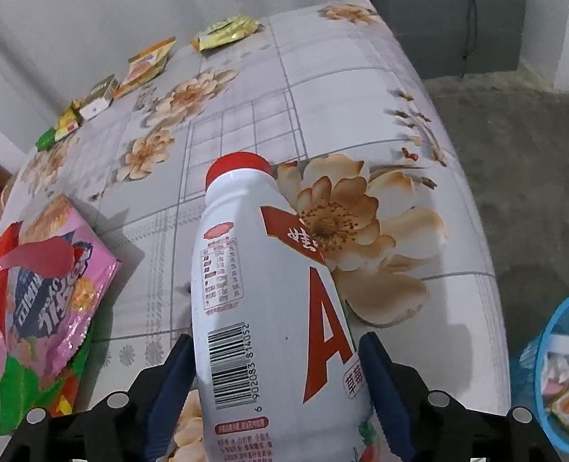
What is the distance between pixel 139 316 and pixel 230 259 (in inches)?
4.31

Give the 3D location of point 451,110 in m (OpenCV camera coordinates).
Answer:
(0.502, -0.379, 0.771)

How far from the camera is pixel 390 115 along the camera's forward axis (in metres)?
0.19

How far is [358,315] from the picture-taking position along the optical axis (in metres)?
0.13

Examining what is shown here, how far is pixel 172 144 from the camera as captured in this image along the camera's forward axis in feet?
0.84

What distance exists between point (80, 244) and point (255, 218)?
0.507ft

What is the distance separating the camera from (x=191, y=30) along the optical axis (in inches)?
32.40

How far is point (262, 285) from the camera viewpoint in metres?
0.10

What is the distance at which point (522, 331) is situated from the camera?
450 millimetres

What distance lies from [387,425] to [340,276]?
0.258 ft

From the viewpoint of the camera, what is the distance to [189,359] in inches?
3.81

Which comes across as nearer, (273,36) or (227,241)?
(227,241)

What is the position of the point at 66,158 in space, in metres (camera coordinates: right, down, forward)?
(-0.318, -0.117, 0.354)

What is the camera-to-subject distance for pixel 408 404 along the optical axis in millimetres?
69

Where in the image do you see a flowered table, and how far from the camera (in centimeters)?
[461, 256], 13.7 centimeters

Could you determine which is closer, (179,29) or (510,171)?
(510,171)

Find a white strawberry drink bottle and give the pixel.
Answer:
[278,335]

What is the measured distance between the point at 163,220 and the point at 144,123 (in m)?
0.16

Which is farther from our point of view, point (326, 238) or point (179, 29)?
point (179, 29)
